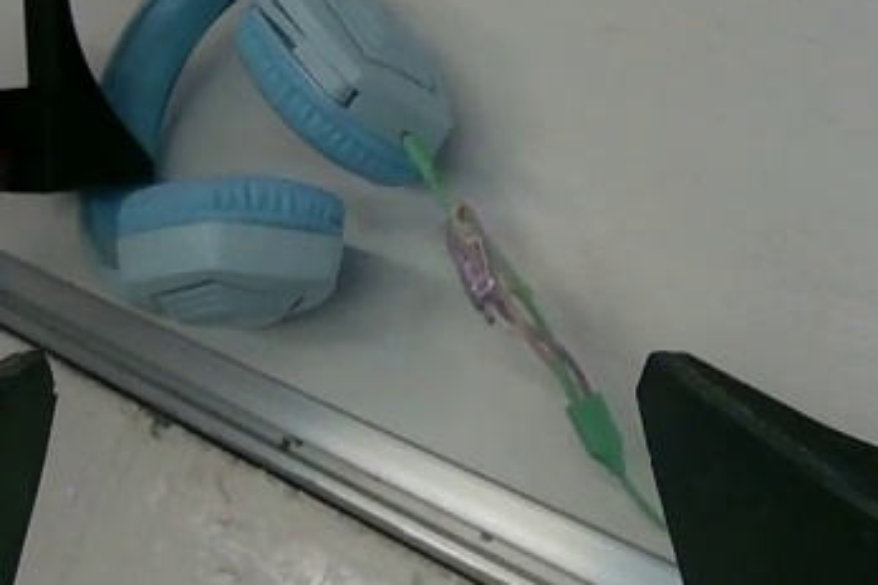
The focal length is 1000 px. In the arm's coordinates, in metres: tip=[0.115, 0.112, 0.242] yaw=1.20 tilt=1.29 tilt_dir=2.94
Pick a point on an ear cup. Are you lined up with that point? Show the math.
Ear cup: at (362, 152)
Where the gripper would land if lowered straight down: (706, 519)
Offset right in the picture ≈ -0.102 m
Offset up in the picture ≈ 0.145 m
Picture right, in the arm's axes = (cos(yaw), sin(yaw)) = (cos(1.20), sin(1.20)) = (0.362, 0.932)
Picture up, in the arm's axes = (-sin(yaw), cos(yaw)) = (-0.932, 0.362)
Move = offset right × picture right + offset up × picture up = -0.102 × (0.362, 0.932) + 0.145 × (-0.932, 0.362) = (-0.172, -0.043) m
Goal = tip + move = (0.115, 0.112) + (-0.172, -0.043) = (-0.057, 0.069) m
Length of the move = √((-0.172)² + (-0.043)²) = 0.177 m
Lined up (within 0.02 m)? 0.177 ≥ 0.02, so no
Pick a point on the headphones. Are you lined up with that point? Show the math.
Headphones: at (233, 248)
Where the gripper would land if lowered straight down: (706, 519)
Offset right in the picture ≈ -0.144 m
Offset up in the picture ≈ 0.102 m
Picture right, in the arm's axes = (cos(yaw), sin(yaw)) = (cos(1.20), sin(1.20)) = (0.362, 0.932)
Picture up, in the arm's axes = (-sin(yaw), cos(yaw)) = (-0.932, 0.362)
Move = offset right × picture right + offset up × picture up = -0.144 × (0.362, 0.932) + 0.102 × (-0.932, 0.362) = (-0.147, -0.097) m
Goal = tip + move = (0.115, 0.112) + (-0.147, -0.097) = (-0.032, 0.015) m
Length of the move = √((-0.147)² + (-0.097)²) = 0.176 m
Lined up (within 0.02 m)? 0.176 ≥ 0.02, so no
